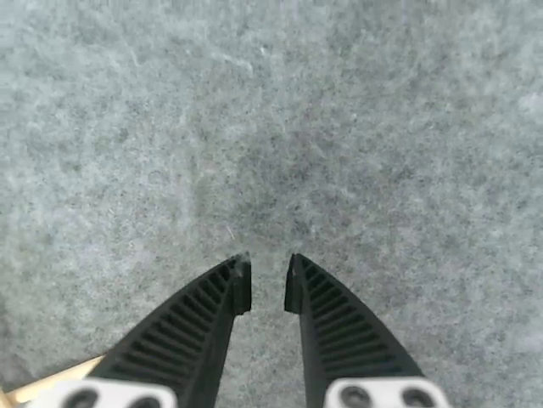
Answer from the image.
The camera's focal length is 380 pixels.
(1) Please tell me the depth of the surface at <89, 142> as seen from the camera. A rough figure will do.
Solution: 15 cm
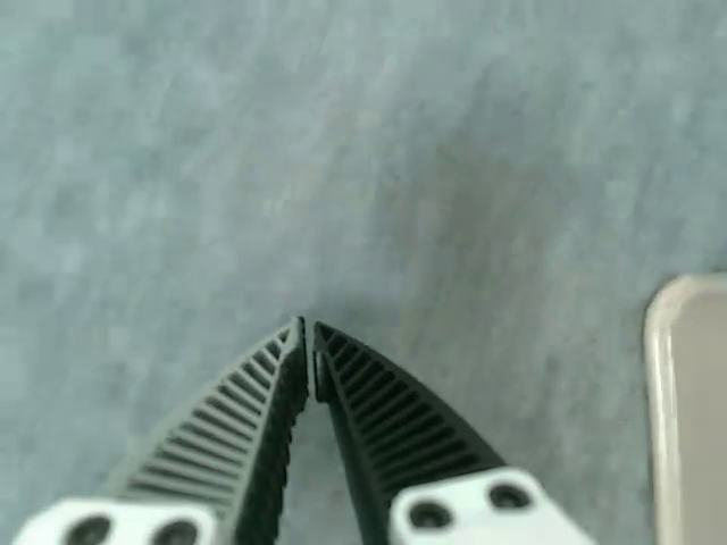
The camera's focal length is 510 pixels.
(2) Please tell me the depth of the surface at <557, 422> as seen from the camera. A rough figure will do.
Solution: 17 cm
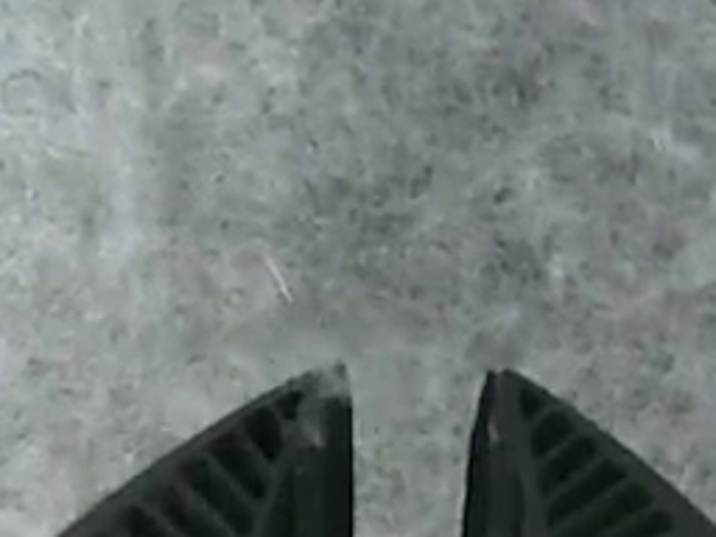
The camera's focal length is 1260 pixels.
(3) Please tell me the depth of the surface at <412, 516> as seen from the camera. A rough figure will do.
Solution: 14 cm
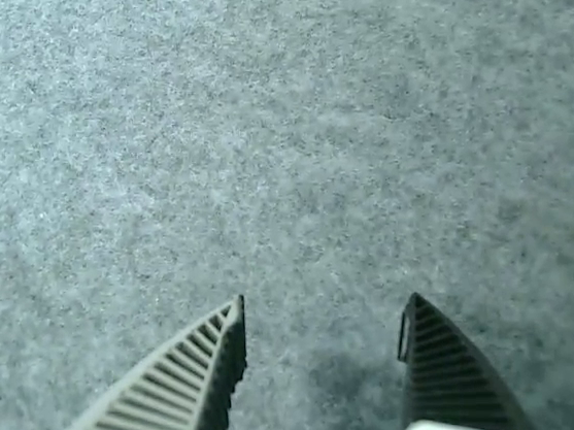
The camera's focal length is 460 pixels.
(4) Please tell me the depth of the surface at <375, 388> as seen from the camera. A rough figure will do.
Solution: 15 cm
